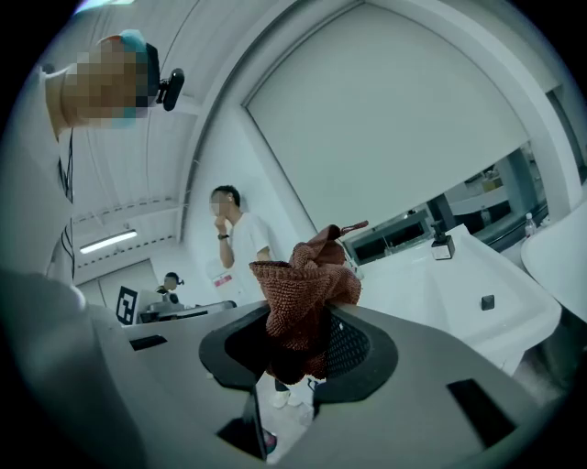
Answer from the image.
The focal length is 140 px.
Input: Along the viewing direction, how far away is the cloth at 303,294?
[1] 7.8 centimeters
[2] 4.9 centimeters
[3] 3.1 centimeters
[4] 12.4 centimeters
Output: 1
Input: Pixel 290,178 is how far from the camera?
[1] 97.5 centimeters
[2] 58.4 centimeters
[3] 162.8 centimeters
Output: 1
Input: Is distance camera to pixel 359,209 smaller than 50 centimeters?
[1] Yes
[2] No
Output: 2
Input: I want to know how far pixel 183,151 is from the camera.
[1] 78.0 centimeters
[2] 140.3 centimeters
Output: 2
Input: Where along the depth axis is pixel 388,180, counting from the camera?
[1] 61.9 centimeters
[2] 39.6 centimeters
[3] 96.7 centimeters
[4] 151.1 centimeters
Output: 1
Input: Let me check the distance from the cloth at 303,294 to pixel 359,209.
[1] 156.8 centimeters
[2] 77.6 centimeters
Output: 2
